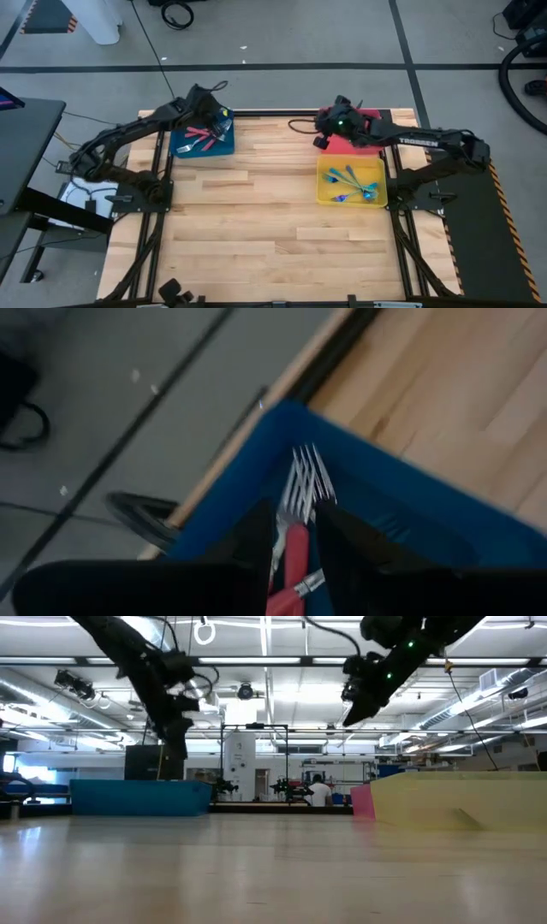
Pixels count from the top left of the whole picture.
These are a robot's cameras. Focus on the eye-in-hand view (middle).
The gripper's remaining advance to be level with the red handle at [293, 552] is 3.3 inches.
